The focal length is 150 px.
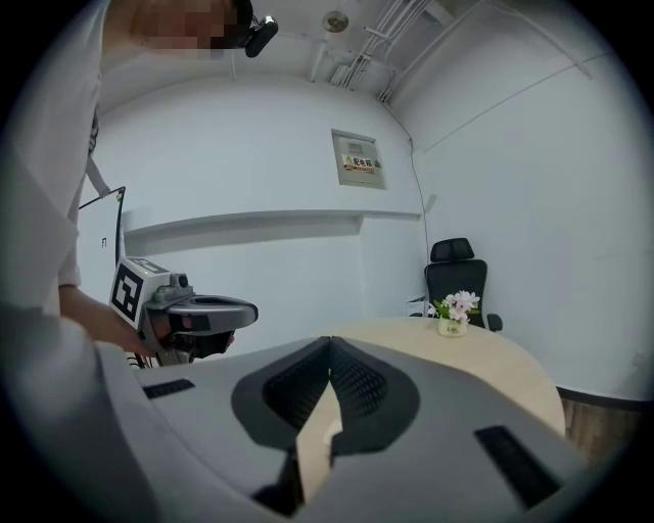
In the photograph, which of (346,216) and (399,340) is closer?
(399,340)

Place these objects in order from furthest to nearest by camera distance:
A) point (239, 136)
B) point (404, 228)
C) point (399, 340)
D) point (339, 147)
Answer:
1. point (404, 228)
2. point (339, 147)
3. point (239, 136)
4. point (399, 340)

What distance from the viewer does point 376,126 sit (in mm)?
1269

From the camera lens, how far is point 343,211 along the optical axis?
43.35 inches

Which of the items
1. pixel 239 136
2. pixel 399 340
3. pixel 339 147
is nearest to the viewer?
pixel 399 340

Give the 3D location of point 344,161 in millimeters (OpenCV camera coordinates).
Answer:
(120, -817, 1143)

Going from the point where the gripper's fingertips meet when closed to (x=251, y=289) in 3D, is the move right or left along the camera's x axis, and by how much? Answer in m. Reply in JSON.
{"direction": "left", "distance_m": 0.509}

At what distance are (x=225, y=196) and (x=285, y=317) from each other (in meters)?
0.874

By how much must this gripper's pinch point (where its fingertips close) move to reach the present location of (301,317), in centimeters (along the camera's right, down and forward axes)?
(-19.3, 34.5, 93.2)

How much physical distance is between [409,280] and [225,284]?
1448 mm

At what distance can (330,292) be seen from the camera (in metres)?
1.127

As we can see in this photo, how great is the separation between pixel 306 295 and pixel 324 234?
18.52 inches

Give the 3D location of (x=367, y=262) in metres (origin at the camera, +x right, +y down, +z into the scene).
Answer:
(0.292, 0.011, 1.196)

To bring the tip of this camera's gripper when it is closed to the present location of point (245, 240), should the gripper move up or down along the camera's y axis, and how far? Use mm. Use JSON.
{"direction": "up", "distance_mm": 188}

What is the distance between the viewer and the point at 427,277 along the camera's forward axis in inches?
48.71

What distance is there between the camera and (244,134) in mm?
845

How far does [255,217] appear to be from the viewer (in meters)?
0.934

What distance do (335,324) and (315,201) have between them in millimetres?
900

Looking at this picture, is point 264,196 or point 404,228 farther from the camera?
point 404,228

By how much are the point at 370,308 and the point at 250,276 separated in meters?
0.921

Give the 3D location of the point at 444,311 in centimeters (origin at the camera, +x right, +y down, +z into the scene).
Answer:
(45.9, 20.4, 52.5)

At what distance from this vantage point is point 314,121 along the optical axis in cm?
103.8

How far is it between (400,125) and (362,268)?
178.8cm

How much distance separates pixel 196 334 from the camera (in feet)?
0.424

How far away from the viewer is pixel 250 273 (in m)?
0.948

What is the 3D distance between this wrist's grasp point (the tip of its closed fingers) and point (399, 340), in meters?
0.638
